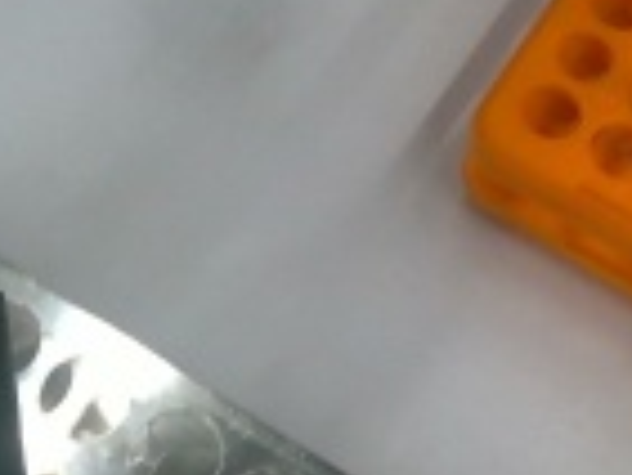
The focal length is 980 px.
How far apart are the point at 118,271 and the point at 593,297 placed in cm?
14.6

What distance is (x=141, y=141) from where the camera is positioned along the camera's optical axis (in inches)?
12.59

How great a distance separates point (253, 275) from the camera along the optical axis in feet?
0.985

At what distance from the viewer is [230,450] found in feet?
0.675

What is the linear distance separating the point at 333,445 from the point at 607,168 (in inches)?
4.35

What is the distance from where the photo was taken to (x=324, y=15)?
0.341 metres

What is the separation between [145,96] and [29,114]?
0.037 metres

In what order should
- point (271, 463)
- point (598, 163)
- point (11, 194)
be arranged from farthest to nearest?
point (11, 194)
point (598, 163)
point (271, 463)

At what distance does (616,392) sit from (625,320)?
0.024m

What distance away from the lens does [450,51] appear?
13.22 inches

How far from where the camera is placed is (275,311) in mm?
296

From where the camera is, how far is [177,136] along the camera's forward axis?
1.051ft

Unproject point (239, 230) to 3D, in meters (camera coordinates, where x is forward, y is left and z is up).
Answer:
(0.306, 0.023, 0.002)

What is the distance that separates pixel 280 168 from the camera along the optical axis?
31.6 cm

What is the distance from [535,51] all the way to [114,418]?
15.6cm

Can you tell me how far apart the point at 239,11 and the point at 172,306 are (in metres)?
0.110

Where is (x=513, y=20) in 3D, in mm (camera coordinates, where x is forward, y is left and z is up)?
(342, -70, 77)

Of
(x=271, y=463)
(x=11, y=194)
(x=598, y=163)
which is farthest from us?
(x=11, y=194)

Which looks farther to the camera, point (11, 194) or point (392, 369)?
point (11, 194)

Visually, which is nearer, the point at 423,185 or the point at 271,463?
the point at 271,463

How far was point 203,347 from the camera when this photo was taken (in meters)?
0.290

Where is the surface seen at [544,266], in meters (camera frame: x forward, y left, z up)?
(0.303, -0.073, -0.009)
